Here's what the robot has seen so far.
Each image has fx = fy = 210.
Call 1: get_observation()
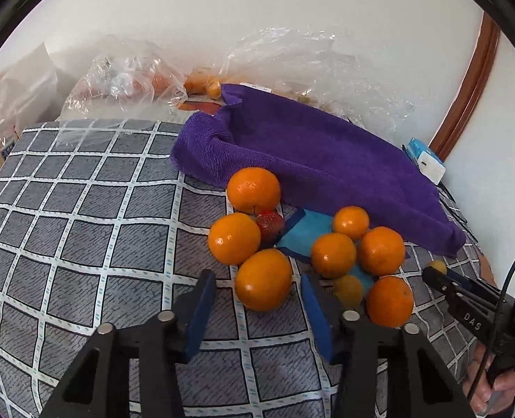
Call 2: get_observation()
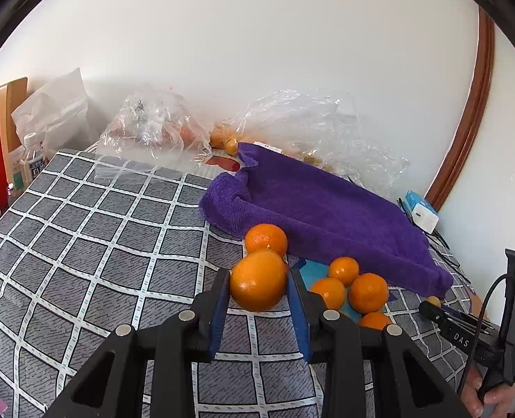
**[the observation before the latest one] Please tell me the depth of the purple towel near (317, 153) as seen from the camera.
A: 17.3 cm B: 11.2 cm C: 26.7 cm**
C

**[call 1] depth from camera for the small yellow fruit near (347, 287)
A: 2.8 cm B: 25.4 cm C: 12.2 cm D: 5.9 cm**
C

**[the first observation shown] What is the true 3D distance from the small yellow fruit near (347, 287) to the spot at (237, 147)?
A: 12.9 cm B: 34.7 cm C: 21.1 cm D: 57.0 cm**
A

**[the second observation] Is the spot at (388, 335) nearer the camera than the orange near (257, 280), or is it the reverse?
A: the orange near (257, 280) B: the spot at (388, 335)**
B

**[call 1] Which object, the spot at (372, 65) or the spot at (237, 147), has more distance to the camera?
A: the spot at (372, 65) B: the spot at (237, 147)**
A

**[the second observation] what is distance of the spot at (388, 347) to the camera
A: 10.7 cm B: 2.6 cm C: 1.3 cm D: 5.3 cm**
D

